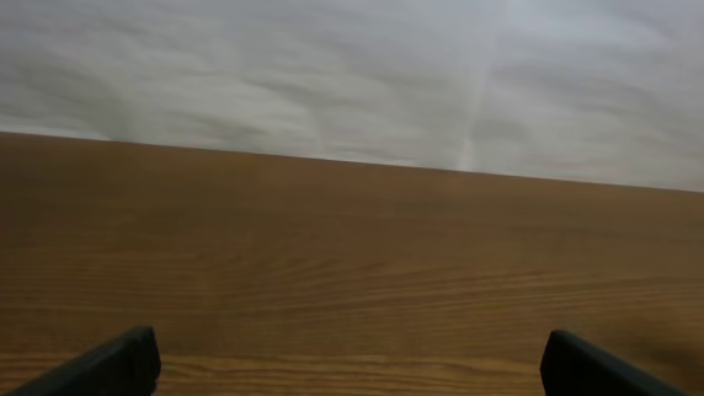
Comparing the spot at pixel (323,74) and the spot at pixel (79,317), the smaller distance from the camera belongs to the spot at pixel (79,317).
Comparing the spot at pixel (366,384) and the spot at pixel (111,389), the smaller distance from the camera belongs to the spot at pixel (111,389).
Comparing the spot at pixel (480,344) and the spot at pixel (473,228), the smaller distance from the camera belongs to the spot at pixel (480,344).
